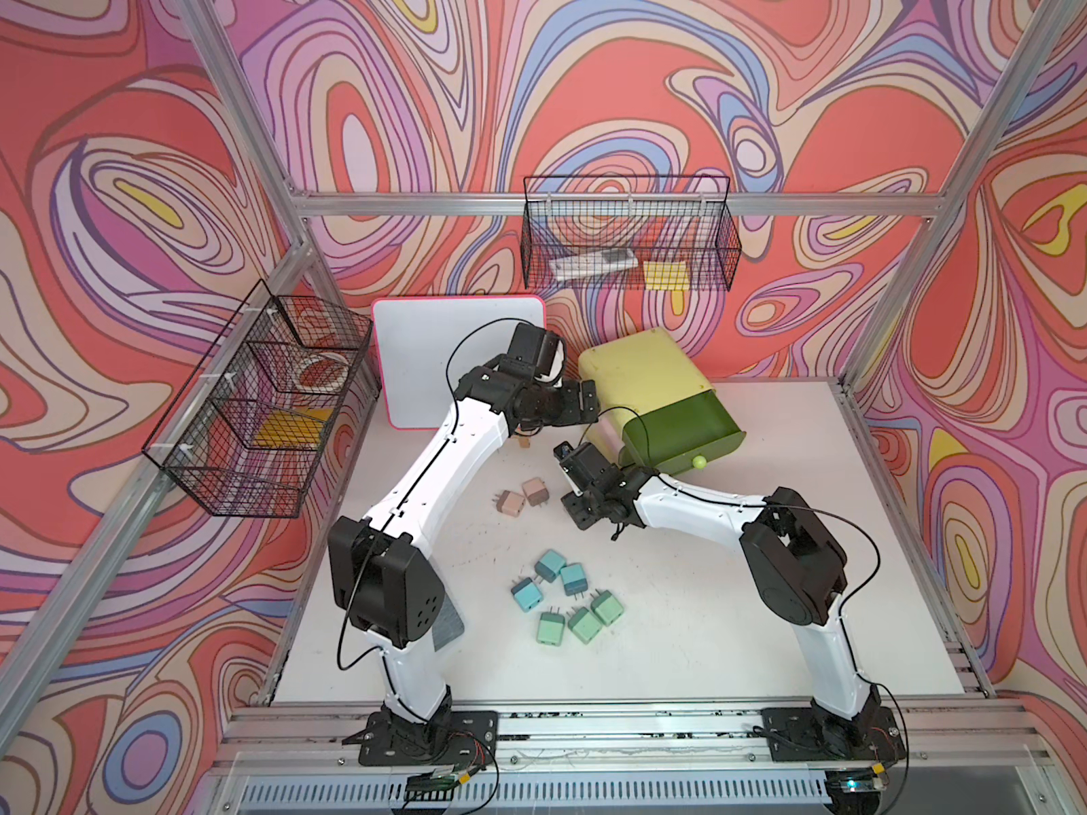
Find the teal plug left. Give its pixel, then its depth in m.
(525, 591), 0.876 m
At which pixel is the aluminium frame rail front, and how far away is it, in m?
(306, 735), 0.765 m
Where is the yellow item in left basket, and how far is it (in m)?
(278, 428), 0.727 m
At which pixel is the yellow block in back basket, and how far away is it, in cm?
(677, 272), 91.9 cm
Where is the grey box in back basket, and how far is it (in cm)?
(608, 259), 89.9 cm
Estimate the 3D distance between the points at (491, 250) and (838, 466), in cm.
86.0
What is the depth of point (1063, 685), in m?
0.705
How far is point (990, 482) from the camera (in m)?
0.823
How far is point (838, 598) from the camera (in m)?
0.569
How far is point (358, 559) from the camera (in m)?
0.511
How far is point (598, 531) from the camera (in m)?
0.981
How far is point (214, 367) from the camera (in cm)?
72.8
